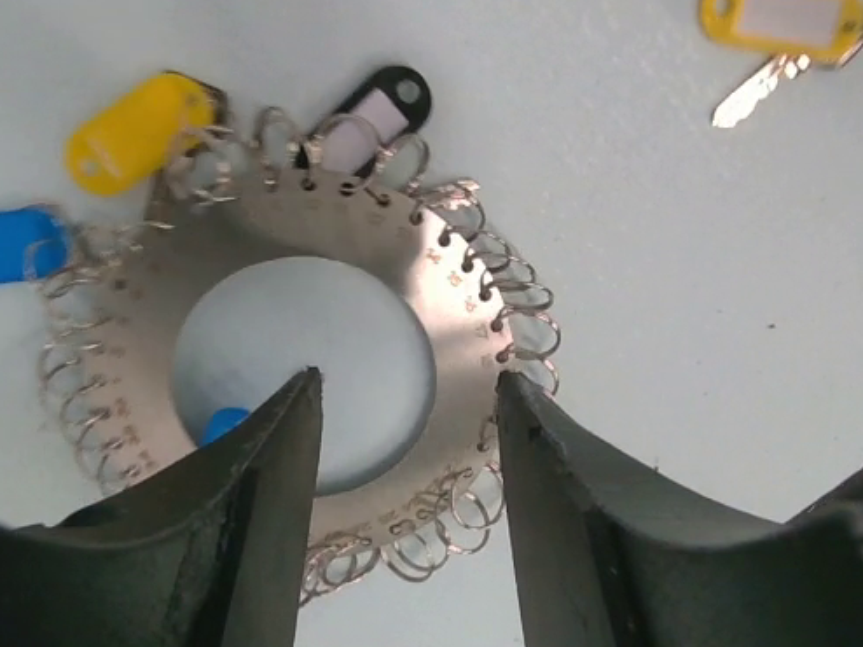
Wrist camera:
Is 'go left' good advice for getting the gripper to the yellow key near (116, 149), judging by the camera view? Answer: yes
Turned upside down, would this picture show the yellow key near (116, 149) on the gripper's right? Answer: yes
